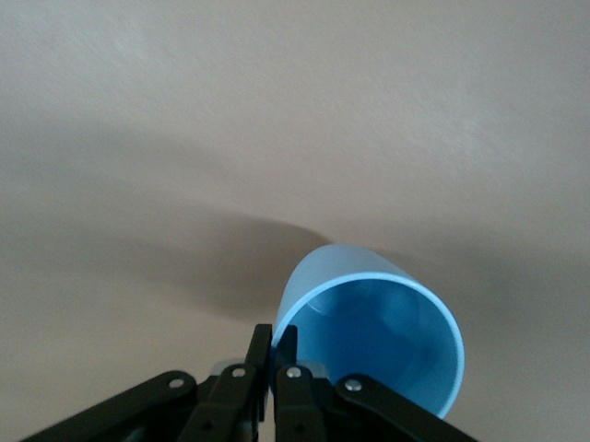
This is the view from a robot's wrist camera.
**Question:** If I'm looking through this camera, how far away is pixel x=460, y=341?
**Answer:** 0.134m.

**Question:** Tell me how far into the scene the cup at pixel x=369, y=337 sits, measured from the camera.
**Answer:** 0.211m.

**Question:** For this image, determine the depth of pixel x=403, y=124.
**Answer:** 0.245m.

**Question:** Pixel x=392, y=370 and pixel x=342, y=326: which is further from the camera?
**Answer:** Pixel x=342, y=326.

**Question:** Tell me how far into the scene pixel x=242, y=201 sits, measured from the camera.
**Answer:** 0.256m.

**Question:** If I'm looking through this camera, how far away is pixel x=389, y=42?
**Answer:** 0.233m.

